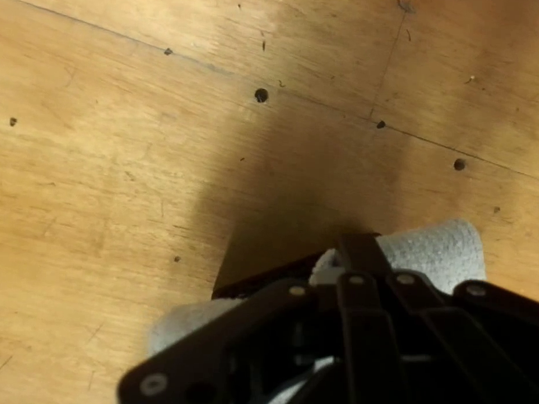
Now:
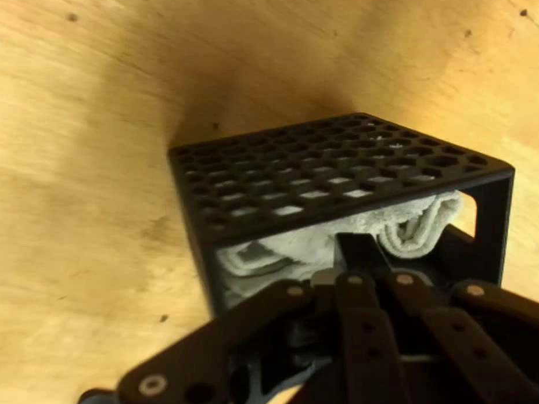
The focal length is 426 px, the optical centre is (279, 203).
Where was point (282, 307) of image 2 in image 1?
on the gripper
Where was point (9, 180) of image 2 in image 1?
hidden
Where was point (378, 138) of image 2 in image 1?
hidden
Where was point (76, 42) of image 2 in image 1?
[177, 274]
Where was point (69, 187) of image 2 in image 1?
hidden
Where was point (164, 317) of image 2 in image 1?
out of view
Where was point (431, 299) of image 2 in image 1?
on the gripper
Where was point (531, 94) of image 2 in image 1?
out of view
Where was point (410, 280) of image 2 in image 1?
on the gripper
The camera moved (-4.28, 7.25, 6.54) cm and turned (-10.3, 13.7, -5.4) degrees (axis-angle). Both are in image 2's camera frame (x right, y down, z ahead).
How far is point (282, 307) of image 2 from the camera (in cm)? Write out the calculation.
Same point in image 1: it moves with the camera, so can't triangulate
Depth by eye ≈ 11.2 cm
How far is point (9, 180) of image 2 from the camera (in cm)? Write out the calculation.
Same point in image 1: hidden, so can't triangulate
Depth by eye ≈ 24.2 cm
